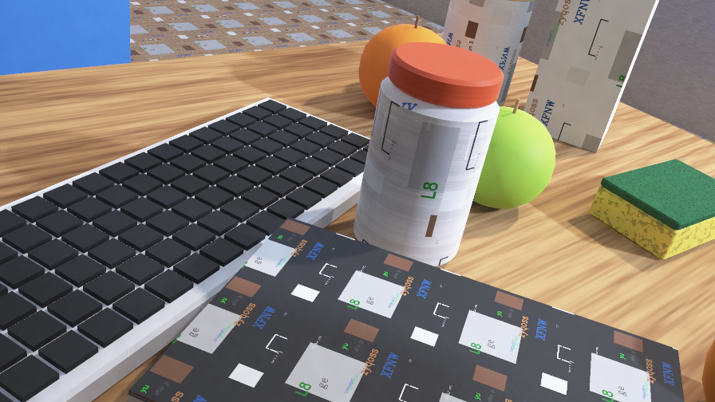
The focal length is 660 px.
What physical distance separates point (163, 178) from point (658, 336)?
299 millimetres

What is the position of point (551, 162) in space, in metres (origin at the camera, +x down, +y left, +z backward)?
(-0.026, -0.129, -0.439)

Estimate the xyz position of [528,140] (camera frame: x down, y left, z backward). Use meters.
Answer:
(-0.039, -0.110, -0.426)

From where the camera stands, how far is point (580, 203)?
0.494 metres

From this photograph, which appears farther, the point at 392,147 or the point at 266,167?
the point at 266,167

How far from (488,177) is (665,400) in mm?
186

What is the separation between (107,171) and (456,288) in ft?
0.711

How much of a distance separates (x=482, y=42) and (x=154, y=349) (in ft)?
1.342

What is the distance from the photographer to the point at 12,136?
441 mm

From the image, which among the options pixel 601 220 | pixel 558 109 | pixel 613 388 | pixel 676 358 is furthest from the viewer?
pixel 558 109

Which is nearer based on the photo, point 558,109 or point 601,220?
point 601,220

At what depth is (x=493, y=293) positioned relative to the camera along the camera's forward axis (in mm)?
323

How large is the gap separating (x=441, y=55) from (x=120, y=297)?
203 mm

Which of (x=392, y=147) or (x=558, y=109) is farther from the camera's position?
(x=558, y=109)

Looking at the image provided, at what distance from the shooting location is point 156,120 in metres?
0.495

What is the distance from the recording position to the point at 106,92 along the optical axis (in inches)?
20.62

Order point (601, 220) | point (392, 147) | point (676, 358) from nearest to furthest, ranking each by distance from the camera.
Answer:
point (676, 358) < point (392, 147) < point (601, 220)

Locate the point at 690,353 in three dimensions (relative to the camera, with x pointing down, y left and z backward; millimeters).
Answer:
(84, -183, -362)

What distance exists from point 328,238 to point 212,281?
6.1 cm

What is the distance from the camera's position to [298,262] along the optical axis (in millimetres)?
319

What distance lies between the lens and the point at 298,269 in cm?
31.3

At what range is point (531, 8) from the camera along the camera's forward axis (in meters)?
0.585

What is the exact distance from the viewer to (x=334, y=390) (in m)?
0.253
